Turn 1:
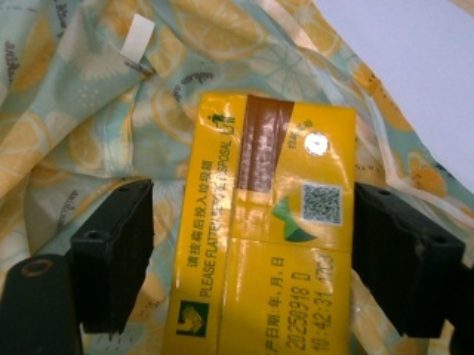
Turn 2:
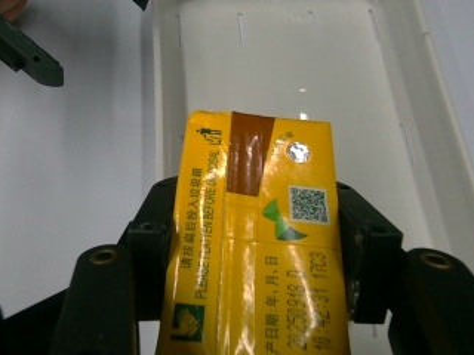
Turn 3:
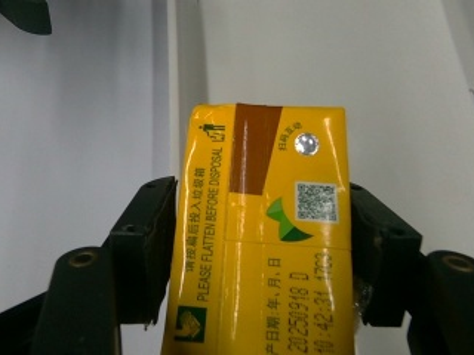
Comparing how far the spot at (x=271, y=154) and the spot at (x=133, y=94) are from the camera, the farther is the spot at (x=133, y=94).
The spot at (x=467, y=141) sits 20.4 cm from the camera.
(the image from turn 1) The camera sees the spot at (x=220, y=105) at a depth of 7.9 cm.
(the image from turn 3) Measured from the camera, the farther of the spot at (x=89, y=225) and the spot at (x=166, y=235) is the spot at (x=89, y=225).
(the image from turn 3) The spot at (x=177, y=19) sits 18.3 cm from the camera.
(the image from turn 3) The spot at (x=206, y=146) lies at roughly 8.4 cm from the camera.
